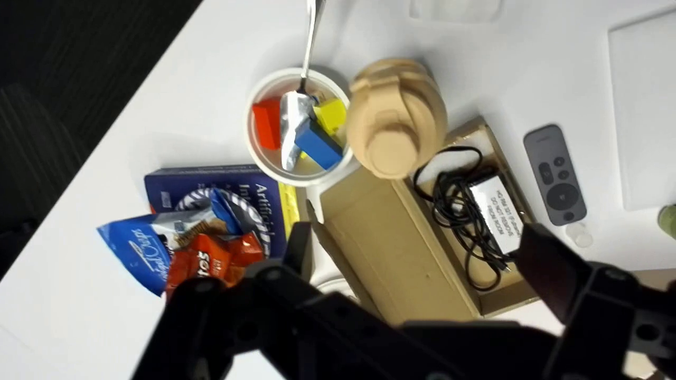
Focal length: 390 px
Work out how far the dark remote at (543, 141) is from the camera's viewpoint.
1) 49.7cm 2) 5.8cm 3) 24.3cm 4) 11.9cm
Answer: 1)
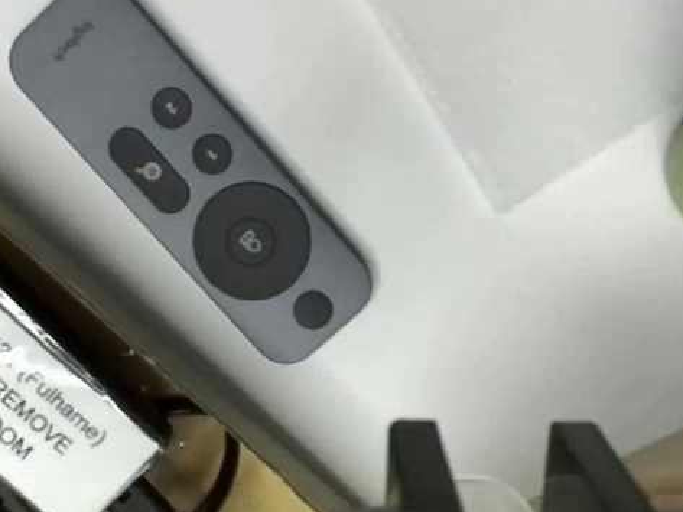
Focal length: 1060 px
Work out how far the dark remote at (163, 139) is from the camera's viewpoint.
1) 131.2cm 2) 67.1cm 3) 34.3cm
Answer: 3)
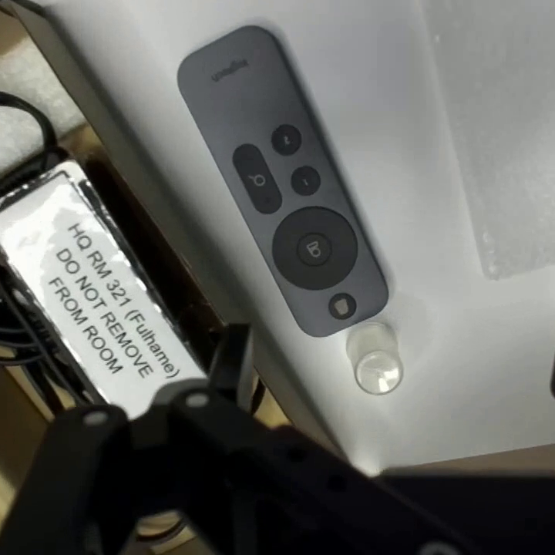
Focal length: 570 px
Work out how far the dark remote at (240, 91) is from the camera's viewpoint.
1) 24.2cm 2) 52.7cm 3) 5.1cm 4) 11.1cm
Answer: 1)
